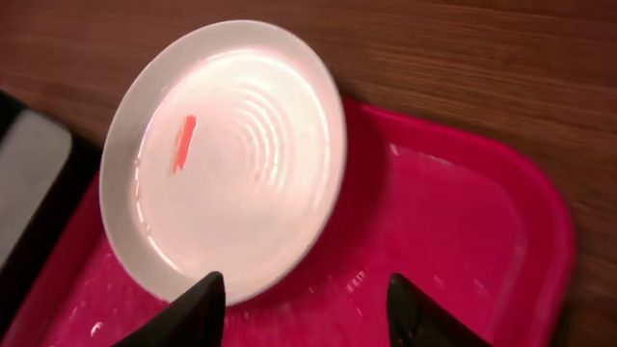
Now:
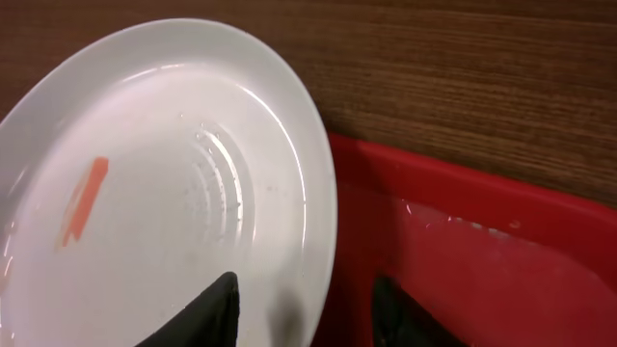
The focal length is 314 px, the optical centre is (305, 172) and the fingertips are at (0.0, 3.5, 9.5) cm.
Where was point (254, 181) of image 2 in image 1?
[294, 131]
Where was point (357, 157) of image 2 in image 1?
[362, 115]
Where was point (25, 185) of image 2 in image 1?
[143, 133]
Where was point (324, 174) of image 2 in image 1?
[339, 126]
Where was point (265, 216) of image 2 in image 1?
[302, 153]
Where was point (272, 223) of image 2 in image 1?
[306, 157]
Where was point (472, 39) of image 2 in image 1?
[450, 26]
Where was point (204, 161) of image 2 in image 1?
[262, 118]
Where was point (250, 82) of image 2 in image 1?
[292, 64]
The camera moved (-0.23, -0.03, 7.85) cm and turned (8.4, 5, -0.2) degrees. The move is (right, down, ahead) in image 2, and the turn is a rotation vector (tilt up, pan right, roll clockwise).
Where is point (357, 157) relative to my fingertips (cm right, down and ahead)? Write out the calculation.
In image 1: (362, 115)
Lens distortion: small
Corrected for the turn = (362, 115) rotated by (-8.4, -5, 0.2) degrees = (333, 162)
Disparity in x = 333 - 357 = -24 px
Pixels from centre = 333 - 305 = 28 px
Depth = (focal length * move right - pixels from centre * move ahead) / disparity = (314 * (-0.23) - 28 * 7.85) / (-24) = (-72.22 - 219.8) / (-24) = -292.02 / (-24) = 12.2 cm
Right of the camera = (x - centre x) * depth / focal length = (357 - 305) * 12.2 / 314 = 2.0 cm
Down from the camera = (y - centre y) * depth / focal length = (157 - 172) * 12.2 / 314 = -0.6 cm
From the fingertips = (right, down, depth) - fingertips = (2.0, -0.6, 12.2) - (0.0, 3.5, 9.5) = (2.0, -4.1, 2.7) cm
Between the fingers? no
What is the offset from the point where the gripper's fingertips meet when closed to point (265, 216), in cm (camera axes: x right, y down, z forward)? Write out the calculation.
In image 1: (302, 153)
Lens distortion: small
Corrected for the turn = (302, 153) rotated by (-8.4, -5, 0.2) degrees = (274, 199)
Disparity in y = 199 - 216 = -17 px
Pixels from centre = 199 - 172 = 27 px
Depth = (focal length * move down - pixels from centre * move ahead) / disparity = (314 * (-0.03) - 27 * 7.85) / (-17) = (-9.42 - 211.95) / (-17) = -221.37 / (-17) = 13.0 cm
Right of the camera = (x - centre x) * depth / focal length = (265 - 305) * 13.0 / 314 = -1.7 cm
Down from the camera = (y - centre y) * depth / focal length = (216 - 172) * 13.0 / 314 = 1.8 cm
From the fingertips = (right, down, depth) - fingertips = (-1.7, 1.8, 13.0) - (0.0, 3.5, 9.5) = (-1.7, -1.7, 3.5) cm
Between the fingers? no
